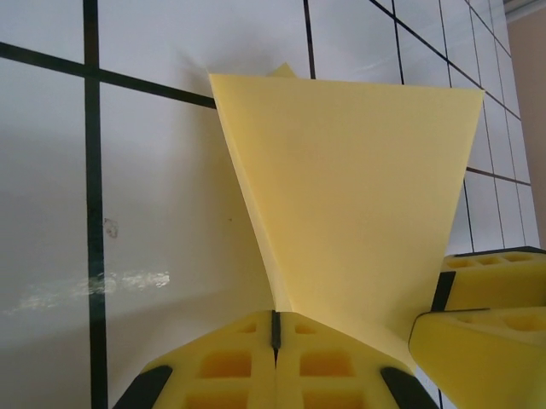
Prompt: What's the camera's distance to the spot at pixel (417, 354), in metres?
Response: 0.110

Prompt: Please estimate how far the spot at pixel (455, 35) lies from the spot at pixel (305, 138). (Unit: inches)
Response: 13.2

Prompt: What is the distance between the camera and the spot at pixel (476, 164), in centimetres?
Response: 32.8

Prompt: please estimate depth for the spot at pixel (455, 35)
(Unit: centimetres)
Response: 33.7

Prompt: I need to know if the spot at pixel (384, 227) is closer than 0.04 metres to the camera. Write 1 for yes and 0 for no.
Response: 0

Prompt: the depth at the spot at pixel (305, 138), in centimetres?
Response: 9.8

